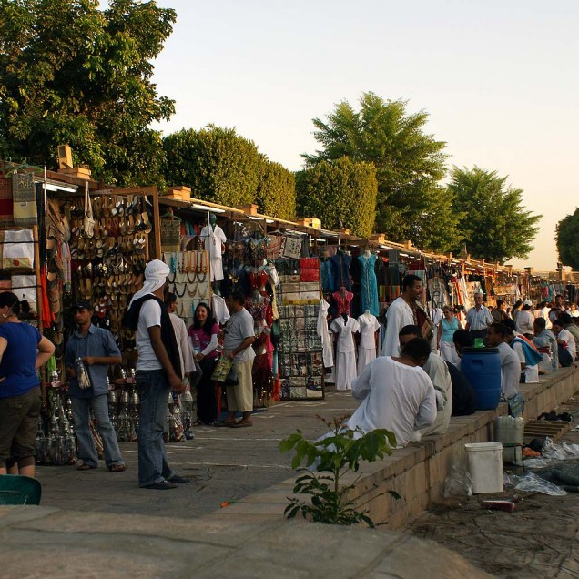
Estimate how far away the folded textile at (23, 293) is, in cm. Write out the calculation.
Endpoints: (34, 274), (34, 311)
True span ~ 34.0 cm
Span in pixels = 311 - 274 = 37 px
Focal length ~ 870 px
Distance from the camera = focal length * true span / span in pixels = 870 * 34.0 / 37 = 799.5 cm
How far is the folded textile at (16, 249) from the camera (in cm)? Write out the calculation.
Endpoints: (18, 229), (18, 269)
True span ~ 36.1 cm
Span in pixels = 269 - 229 = 40 px
Distance from the camera = focal length * true span / span in pixels = 870 * 36.1 / 40 = 785.2 cm
